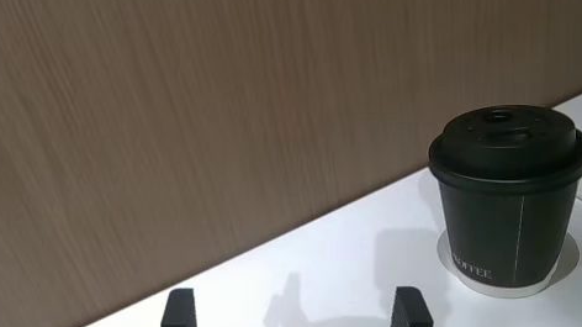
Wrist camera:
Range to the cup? Looks like 264 millimetres.
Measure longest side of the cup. About 114 millimetres.
